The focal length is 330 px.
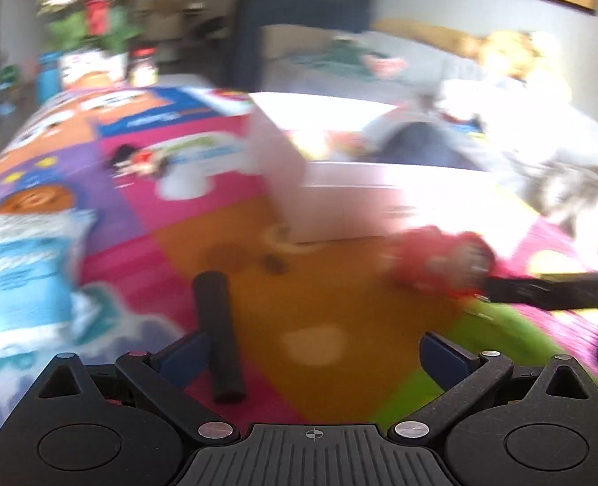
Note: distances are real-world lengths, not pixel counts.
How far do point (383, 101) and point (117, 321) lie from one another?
118.9cm

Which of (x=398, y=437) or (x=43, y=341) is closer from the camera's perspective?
(x=398, y=437)

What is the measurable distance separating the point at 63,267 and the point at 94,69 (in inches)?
41.99

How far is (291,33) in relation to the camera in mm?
1728

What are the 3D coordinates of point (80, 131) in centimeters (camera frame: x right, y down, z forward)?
(-27.5, -14.1, 33.6)

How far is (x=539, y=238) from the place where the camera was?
1.062 feet

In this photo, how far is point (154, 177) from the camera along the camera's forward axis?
0.30 metres

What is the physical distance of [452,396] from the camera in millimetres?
69

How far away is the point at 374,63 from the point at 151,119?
4.695ft

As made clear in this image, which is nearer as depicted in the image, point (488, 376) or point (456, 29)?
point (488, 376)

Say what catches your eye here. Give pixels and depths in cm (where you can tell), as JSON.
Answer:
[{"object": "black bar", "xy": [219, 333], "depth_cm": 15.8}, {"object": "small doll", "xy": [143, 162], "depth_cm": 28.3}, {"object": "blue tissue pack", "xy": [23, 280]}]

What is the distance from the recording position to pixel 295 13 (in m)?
1.79

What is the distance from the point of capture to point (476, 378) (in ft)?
0.25

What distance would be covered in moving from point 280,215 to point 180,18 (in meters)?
3.75

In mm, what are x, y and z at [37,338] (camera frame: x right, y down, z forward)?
(-130, 46, 122)

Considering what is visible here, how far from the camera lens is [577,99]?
36.26 inches

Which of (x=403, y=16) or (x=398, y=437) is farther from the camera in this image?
(x=403, y=16)

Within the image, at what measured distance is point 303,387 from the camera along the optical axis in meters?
0.16
